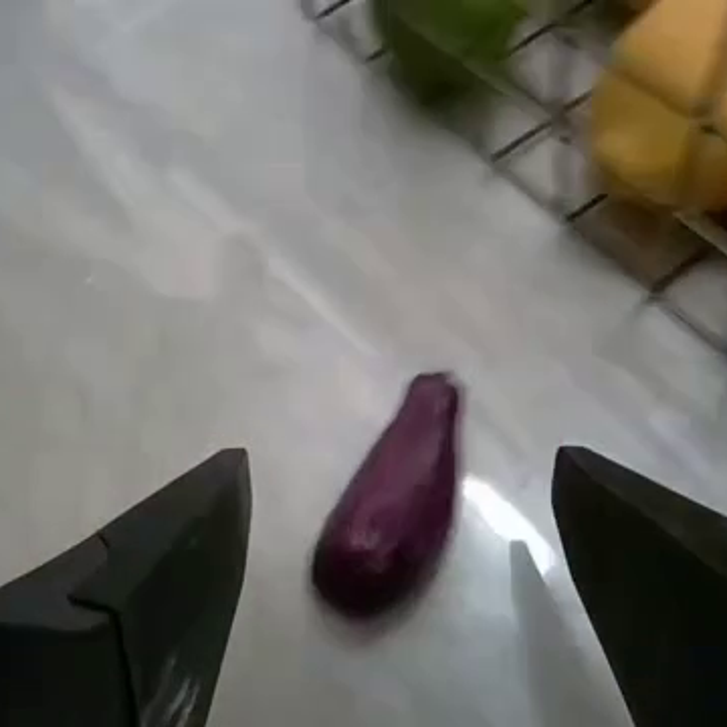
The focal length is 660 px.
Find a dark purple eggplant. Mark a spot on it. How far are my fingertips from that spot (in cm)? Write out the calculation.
Where the fingertips would meet: at (400, 478), depth ≈ 10.9 cm
Dark purple eggplant: at (384, 536), depth ≈ 13.6 cm
Forward = object depth - fingertip depth = 13.6 - 10.9 = 2.7 cm
Right of the fingertips ≈ -0.1 cm
Down from the fingertips ≈ 1.7 cm
Total distance = √(forward² + right² + down²) = √(2.7² + (-0.1)² + 1.7²) = 3.2 cm
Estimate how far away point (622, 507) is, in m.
0.084
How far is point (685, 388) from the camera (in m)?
0.154
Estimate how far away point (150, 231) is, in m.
0.197
